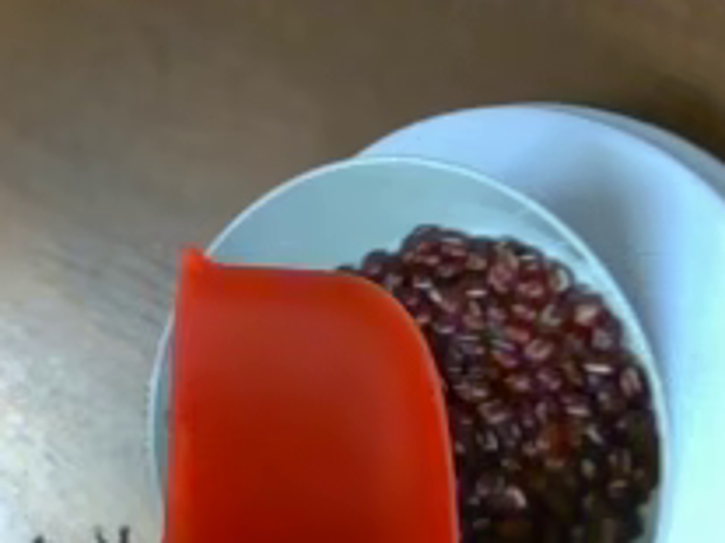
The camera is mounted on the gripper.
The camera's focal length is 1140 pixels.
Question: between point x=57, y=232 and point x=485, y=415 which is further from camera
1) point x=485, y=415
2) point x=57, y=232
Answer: 2)

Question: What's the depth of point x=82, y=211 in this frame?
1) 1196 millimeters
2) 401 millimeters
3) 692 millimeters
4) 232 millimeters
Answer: 2)

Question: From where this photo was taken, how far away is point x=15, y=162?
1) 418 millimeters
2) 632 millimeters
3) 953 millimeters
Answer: 1)

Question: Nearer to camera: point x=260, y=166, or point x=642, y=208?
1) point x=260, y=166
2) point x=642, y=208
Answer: 2)

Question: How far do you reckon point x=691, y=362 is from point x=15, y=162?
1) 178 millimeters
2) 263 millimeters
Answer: 2)

